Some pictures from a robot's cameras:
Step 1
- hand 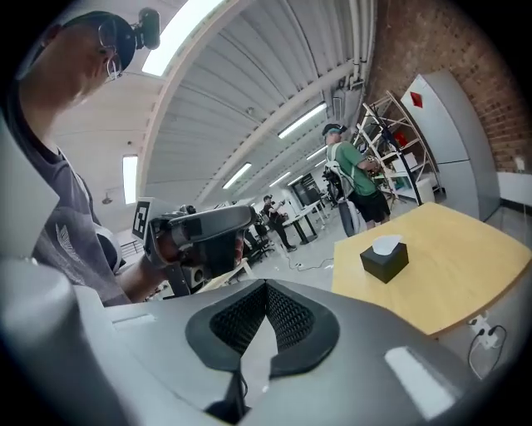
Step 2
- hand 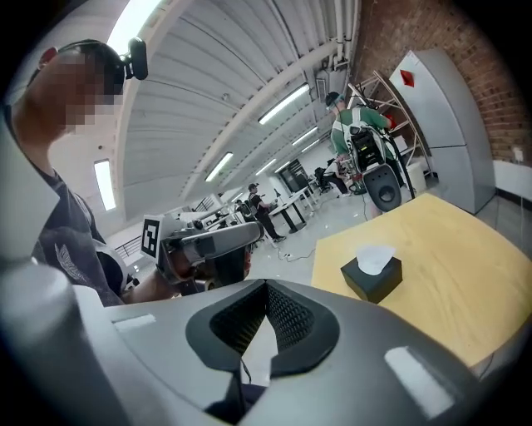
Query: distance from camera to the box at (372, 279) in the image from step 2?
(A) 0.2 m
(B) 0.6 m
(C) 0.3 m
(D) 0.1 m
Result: (A)
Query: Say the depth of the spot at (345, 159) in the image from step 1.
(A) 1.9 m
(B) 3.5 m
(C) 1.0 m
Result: (C)
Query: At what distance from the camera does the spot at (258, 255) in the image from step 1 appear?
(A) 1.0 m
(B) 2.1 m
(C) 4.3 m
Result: (C)
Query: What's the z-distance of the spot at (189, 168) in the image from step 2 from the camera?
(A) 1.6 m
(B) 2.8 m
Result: (B)
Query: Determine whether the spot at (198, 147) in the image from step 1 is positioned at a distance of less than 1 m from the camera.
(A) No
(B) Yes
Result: (A)
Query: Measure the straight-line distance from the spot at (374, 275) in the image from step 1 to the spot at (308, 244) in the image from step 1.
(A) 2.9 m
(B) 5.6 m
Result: (A)
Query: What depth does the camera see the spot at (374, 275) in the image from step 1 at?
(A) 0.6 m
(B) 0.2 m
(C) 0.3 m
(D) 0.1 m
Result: (C)
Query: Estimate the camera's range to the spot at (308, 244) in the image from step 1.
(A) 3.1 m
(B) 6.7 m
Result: (A)
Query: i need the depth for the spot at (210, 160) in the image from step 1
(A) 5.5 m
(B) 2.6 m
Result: (B)
